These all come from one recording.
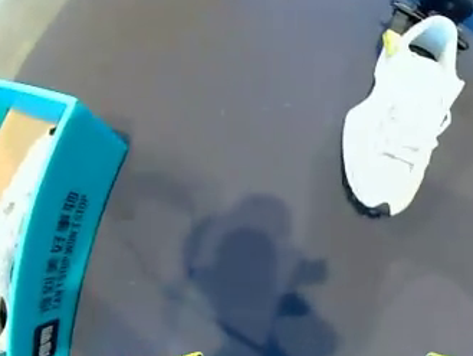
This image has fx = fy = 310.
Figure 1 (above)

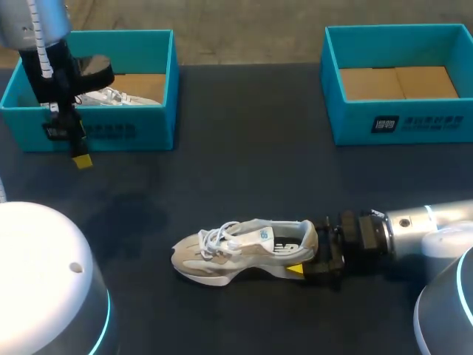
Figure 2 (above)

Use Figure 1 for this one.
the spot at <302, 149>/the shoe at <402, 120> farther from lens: The spot at <302, 149>
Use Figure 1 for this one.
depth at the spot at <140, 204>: 0.375m
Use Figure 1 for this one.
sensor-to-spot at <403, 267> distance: 0.339m
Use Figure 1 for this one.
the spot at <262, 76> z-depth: 0.405m
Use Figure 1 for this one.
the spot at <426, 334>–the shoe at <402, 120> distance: 0.293m
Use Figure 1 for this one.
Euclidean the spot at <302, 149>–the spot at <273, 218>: 0.095m
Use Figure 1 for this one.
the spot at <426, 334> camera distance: 0.314m
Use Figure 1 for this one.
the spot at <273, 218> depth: 0.362m
